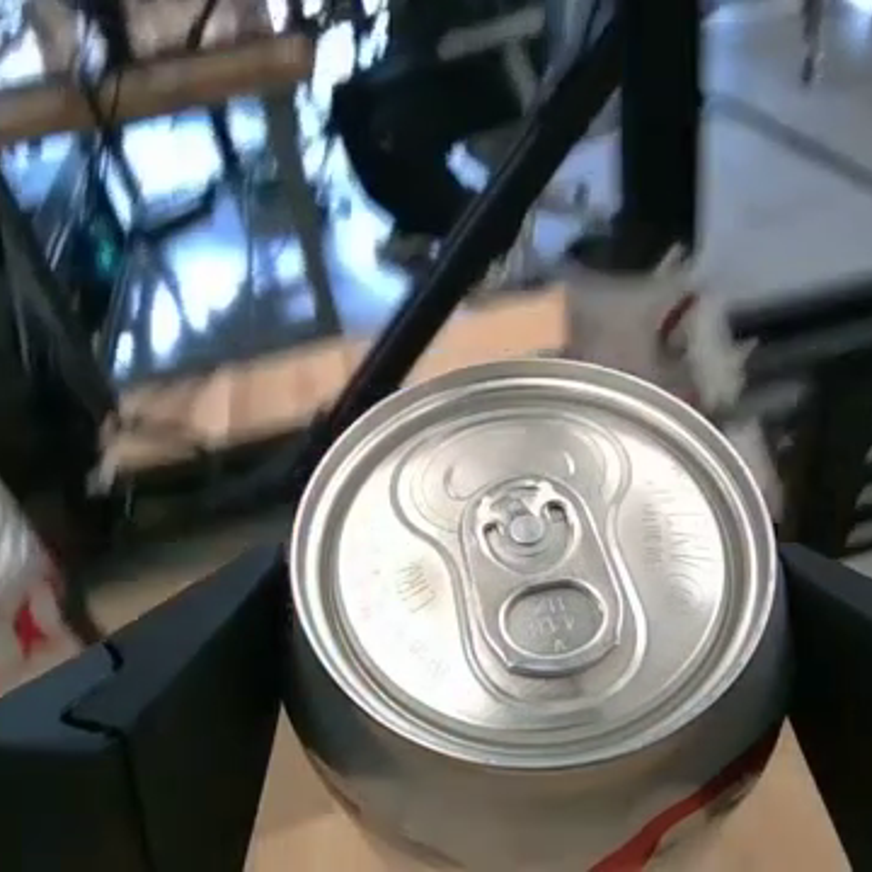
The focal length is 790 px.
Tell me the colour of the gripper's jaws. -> Black or very dark grey
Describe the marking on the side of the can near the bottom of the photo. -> A curving red stripe runs across the side of the can.
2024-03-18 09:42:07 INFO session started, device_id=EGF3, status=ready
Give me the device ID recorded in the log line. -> The device ID is EGF3.
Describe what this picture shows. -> A silver-topped drink can sits between the dark jaws of a gripper, with a blurry, cluttered room of dark frames and wooden pieces behind it.
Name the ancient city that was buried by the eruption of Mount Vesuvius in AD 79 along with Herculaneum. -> Pompeii
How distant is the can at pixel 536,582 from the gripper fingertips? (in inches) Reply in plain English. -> It's 1.0 in.
